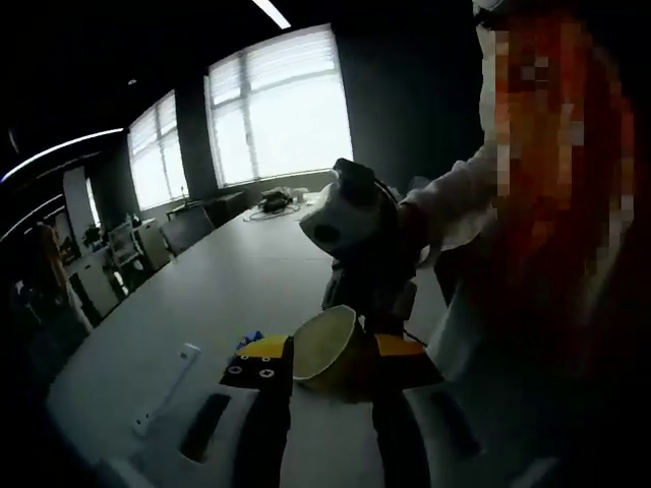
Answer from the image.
The white table at 244,285 is how far from the spot at pixel 217,243, in inches? Reply in plain English. Answer: Taking depth into account, the spot at pixel 217,243 and the white table at 244,285 are 20.4 in apart.
The spot at pixel 345,210 is how far from the spot at pixel 435,224, in inches? Reply in plain English. Answer: Taking depth into account, the spot at pixel 435,224 and the spot at pixel 345,210 are 4.4 in apart.
The spot at pixel 309,57 is how far from the spot at pixel 209,278, in inches? Reply in plain English. Answer: Taking depth into account, the spot at pixel 209,278 and the spot at pixel 309,57 are 93.5 in apart.
The spot at pixel 388,355 is how far from the spot at pixel 168,178, in inches? Reply in plain English. Answer: Taking depth into account, the spot at pixel 168,178 and the spot at pixel 388,355 are 152.1 in apart.
What's the distance to the spot at pixel 217,243 from the camera position, in inches? Reply in plain English. Answer: The camera sees the spot at pixel 217,243 at a depth of 40.4 in.
Camera-to-spot at pixel 209,278 range, in inches? Reply in plain English. Answer: The estimated depth of the spot at pixel 209,278 from the camera is 27.7 in.
